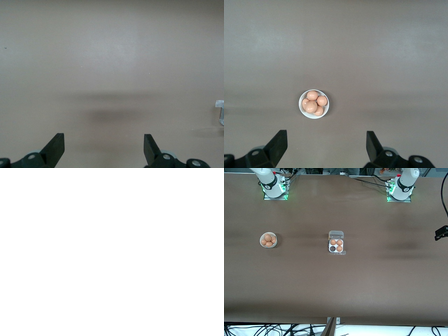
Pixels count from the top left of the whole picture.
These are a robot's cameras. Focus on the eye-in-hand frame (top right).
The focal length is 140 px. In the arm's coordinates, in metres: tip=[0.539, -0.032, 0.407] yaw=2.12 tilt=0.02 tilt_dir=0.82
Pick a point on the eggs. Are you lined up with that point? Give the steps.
Eggs: at (311, 95)
Where the gripper would land: (332, 85)
Offset right in the picture ≈ -0.078 m
Offset up in the picture ≈ -0.031 m
Picture right, in the arm's axes = (cos(yaw), sin(yaw)) = (cos(2.12), sin(2.12)) = (-0.522, 0.853)
Picture up, in the arm's axes = (-sin(yaw), cos(yaw)) = (-0.853, -0.522)
Move = offset right × picture right + offset up × picture up = -0.078 × (-0.522, 0.853) + (-0.031) × (-0.853, -0.522) = (0.067, -0.050) m
Goal = tip + move = (0.539, -0.032) + (0.067, -0.050) = (0.606, -0.082) m
Length of the move = √(0.067² + (-0.050)²) = 0.084 m
Lined up (within 0.02 m)? 0.084 ≥ 0.02, so no
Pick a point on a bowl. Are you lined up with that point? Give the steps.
Bowl: at (301, 105)
Where the gripper would land: (332, 85)
Offset right in the picture ≈ -0.125 m
Offset up in the picture ≈ -0.074 m
Picture right, in the arm's axes = (cos(yaw), sin(yaw)) = (cos(2.12), sin(2.12)) = (-0.522, 0.853)
Picture up, in the arm's axes = (-sin(yaw), cos(yaw)) = (-0.853, -0.522)
Move = offset right × picture right + offset up × picture up = -0.125 × (-0.522, 0.853) + (-0.074) × (-0.853, -0.522) = (0.128, -0.068) m
Goal = tip + move = (0.539, -0.032) + (0.128, -0.068) = (0.667, -0.100) m
Length of the move = √(0.128² + (-0.068)²) = 0.145 m
Lined up (within 0.02 m)? 0.145 ≥ 0.02, so no
